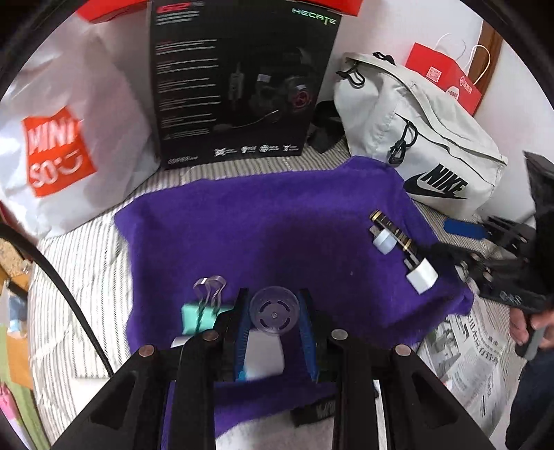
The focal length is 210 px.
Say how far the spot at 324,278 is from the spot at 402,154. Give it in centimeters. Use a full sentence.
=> The distance of the spot at 324,278 from the spot at 402,154 is about 20.8 cm.
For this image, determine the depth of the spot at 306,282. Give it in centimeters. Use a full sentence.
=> The spot at 306,282 sits 19.5 cm from the camera.
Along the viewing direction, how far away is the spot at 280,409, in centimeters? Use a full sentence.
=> From the viewpoint of this photo, the spot at 280,409 is 11.8 cm away.
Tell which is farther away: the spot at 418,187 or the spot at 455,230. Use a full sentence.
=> Between the spot at 418,187 and the spot at 455,230, the one lying at greater depth is the spot at 418,187.
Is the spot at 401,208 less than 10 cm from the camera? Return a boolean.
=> false
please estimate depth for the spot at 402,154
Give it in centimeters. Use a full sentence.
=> From the lens, the spot at 402,154 is about 23.9 cm away.
